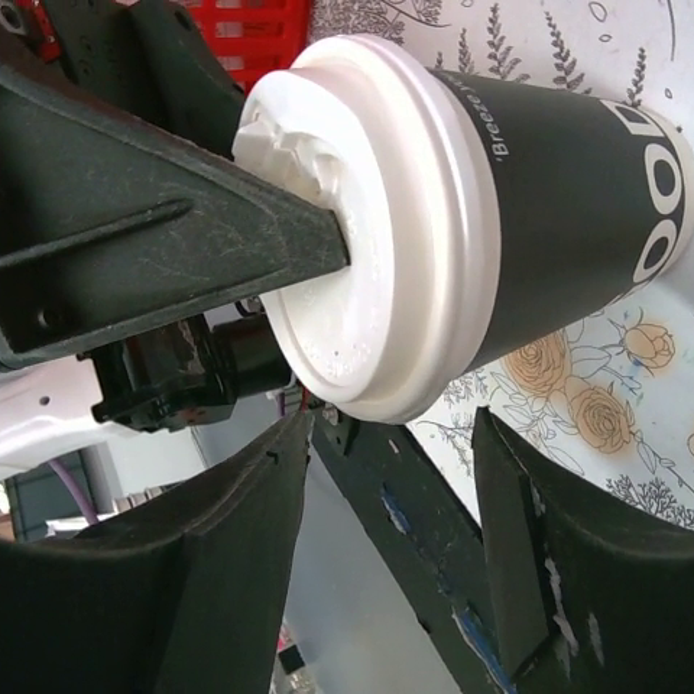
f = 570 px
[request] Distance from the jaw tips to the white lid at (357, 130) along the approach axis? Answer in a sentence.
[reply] To be level with the white lid at (357, 130), the gripper must still advance 0.7 in.
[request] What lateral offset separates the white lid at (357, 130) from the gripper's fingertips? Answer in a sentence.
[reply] Relative to the jaws, the side-to-side position of the white lid at (357, 130) is 0.2 in to the left.
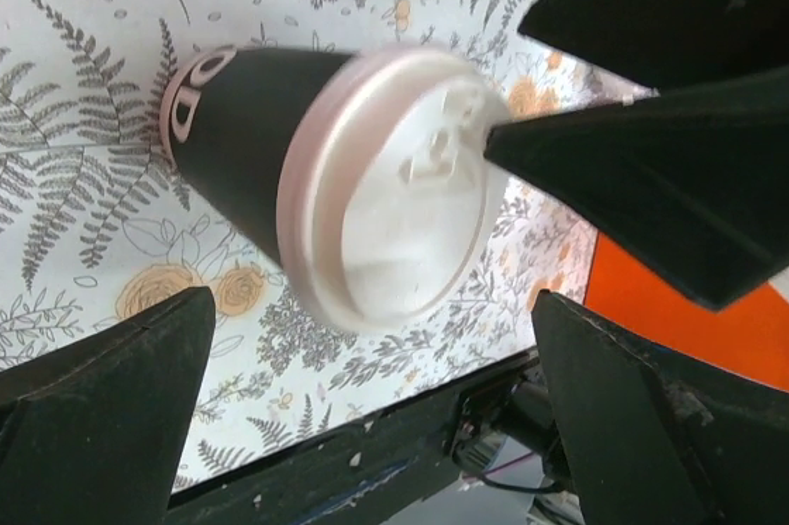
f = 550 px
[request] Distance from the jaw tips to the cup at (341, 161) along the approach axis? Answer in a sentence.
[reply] To be level with the cup at (341, 161), the gripper must still advance 0.8 in.
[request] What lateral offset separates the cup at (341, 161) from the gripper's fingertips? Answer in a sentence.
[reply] Relative to the jaws, the side-to-side position of the cup at (341, 161) is 0.3 in to the left.
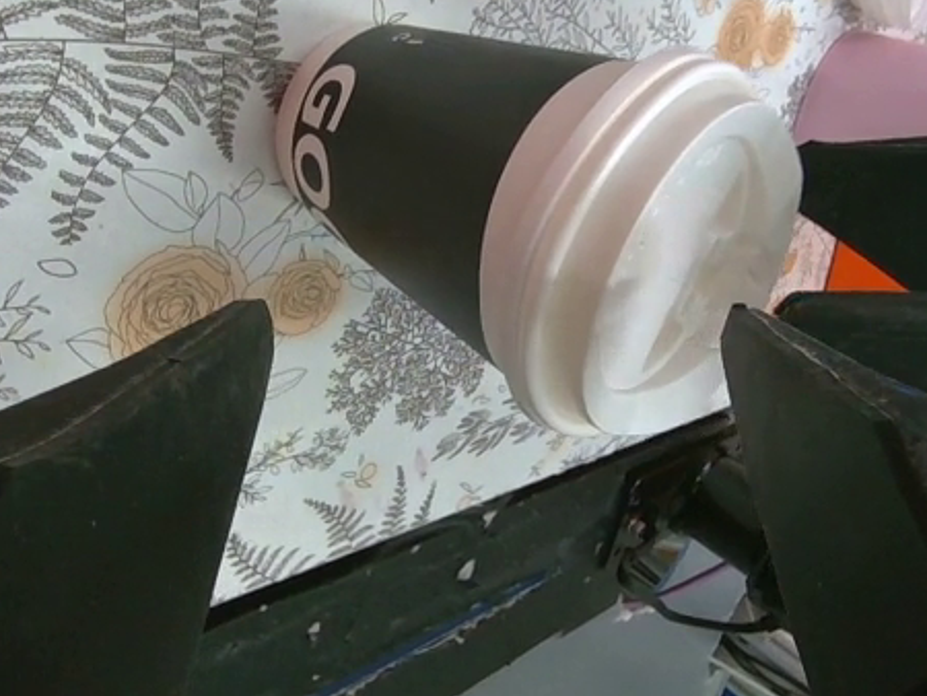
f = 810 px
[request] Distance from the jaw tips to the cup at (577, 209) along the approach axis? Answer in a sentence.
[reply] To be level with the cup at (577, 209), the gripper must still advance 0.5 in.
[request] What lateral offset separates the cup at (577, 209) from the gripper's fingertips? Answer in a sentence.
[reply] Relative to the jaws, the side-to-side position of the cup at (577, 209) is 0.6 in to the right.
